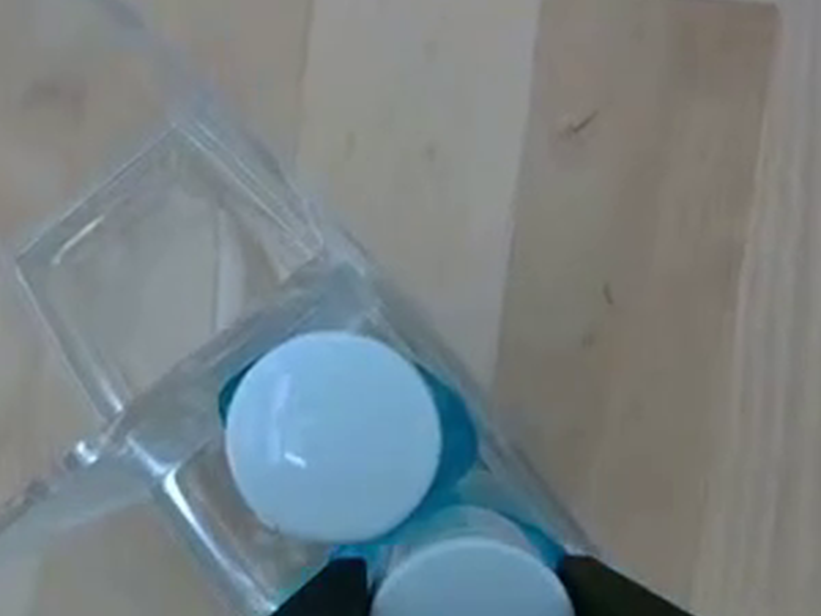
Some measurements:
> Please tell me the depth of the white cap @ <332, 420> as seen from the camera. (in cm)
9.7 cm
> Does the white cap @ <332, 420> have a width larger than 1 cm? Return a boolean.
true
